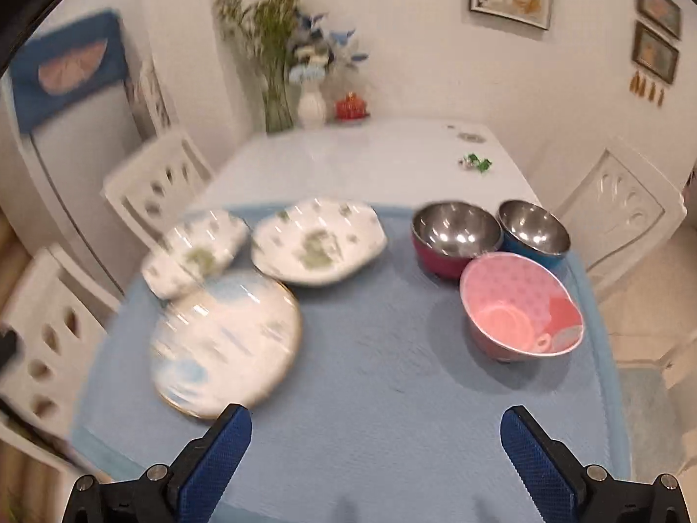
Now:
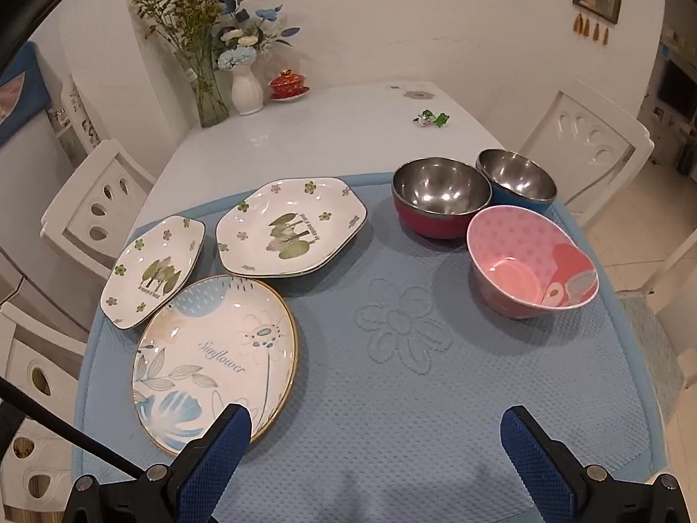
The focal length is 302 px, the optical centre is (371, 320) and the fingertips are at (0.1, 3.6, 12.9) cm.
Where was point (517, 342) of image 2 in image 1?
[495, 382]
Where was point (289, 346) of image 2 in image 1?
[292, 343]
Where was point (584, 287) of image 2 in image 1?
[567, 340]
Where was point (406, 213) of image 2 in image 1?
[421, 248]
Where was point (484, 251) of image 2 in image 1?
[483, 295]
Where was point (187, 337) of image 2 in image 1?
[211, 317]
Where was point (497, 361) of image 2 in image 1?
[471, 395]
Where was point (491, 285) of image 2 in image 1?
[475, 325]
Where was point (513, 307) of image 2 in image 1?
[493, 348]
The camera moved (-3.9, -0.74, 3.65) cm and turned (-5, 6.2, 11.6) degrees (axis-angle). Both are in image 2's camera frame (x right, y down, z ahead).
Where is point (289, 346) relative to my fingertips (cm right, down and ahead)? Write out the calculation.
Match in image 1: (292, 343)
Lens distortion: small
Corrected for the turn = (292, 343) rotated by (5, -6.2, -11.6) degrees = (260, 336)
Disparity in x = 260 - 289 = -29 px
Pixels from centre = 260 - 371 = -111 px
Depth = (focal length × move right - pixels from centre × move ahead) / disparity = (302 × (-3.9) - (-111) × 3.65) / (-29) = (-1177.8 - (-405.15)) / (-29) = -772.65 / (-29) = 26.6 cm
Right of the camera ≈ -7.5 cm
Down from the camera ≈ 2.4 cm
Offset = (right, down, depth) - fingertips = (-7.5, 2.4, 26.6) - (0.1, 3.6, 12.9) = (-7.6, -1.2, 13.7) cm
Between the fingers? no
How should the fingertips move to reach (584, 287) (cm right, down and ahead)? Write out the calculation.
Match in image 1: (567, 340)
Lens distortion: too large to triangulate
Depth ≈ 23.3 cm
Right of the camera ≈ 20.1 cm
Down from the camera ≈ -3.1 cm
Offset = (right, down, depth) - fingertips = (20.1, -3.1, 23.3) - (0.1, 3.6, 12.9) = (20.0, -6.7, 10.4) cm
Between the fingers? no
